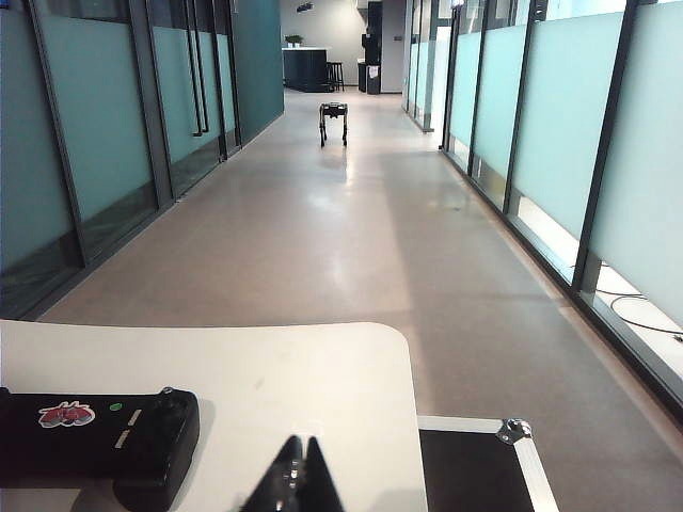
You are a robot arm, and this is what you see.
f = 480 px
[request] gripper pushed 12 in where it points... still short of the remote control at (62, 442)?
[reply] No.
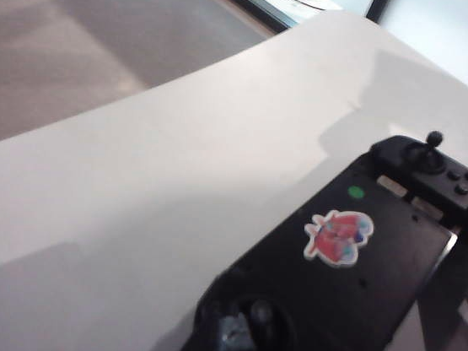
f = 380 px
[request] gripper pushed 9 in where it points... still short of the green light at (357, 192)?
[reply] No.
